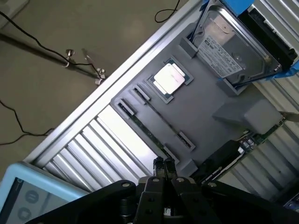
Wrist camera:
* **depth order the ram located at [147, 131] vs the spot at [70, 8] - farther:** The spot at [70, 8]
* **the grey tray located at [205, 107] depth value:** 12.6 inches
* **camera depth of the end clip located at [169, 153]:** 11.9 inches
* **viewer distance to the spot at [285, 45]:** 6.7 inches
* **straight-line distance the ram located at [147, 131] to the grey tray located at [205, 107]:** 4.3 inches
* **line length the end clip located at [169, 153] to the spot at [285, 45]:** 8.2 inches
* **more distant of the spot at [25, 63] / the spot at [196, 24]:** The spot at [25, 63]
